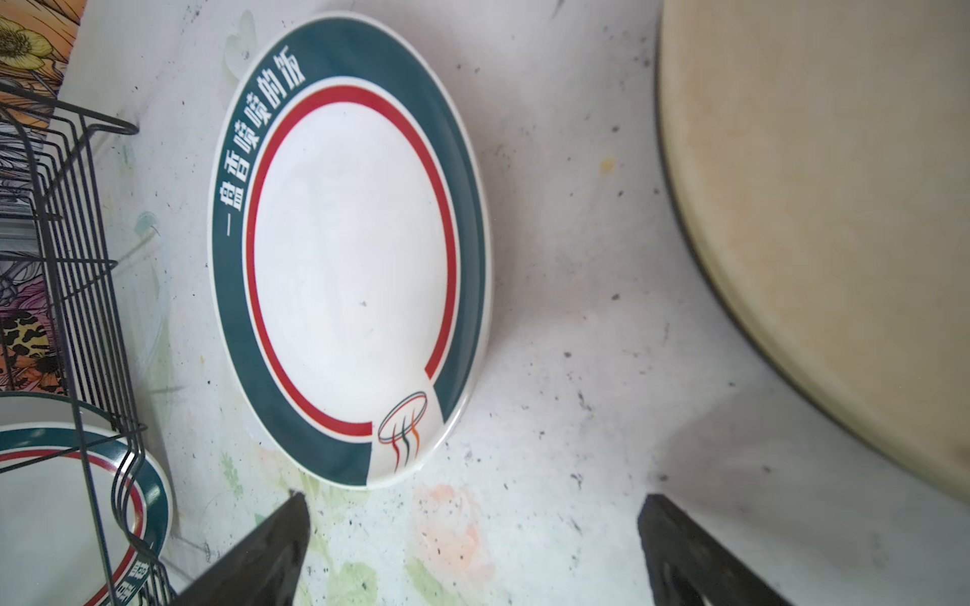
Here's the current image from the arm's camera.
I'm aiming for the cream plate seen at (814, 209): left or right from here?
Right
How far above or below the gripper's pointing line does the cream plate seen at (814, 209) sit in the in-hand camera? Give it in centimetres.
7.8 cm up
